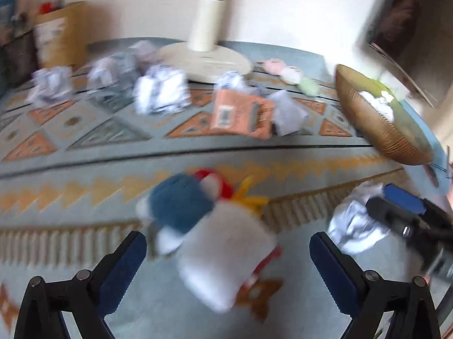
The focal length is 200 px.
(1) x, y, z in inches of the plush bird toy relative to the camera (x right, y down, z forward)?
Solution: (0.0, 1.3, 3.6)
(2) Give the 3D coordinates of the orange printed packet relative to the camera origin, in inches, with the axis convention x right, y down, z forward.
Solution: (0.4, -2.3, 7.1)
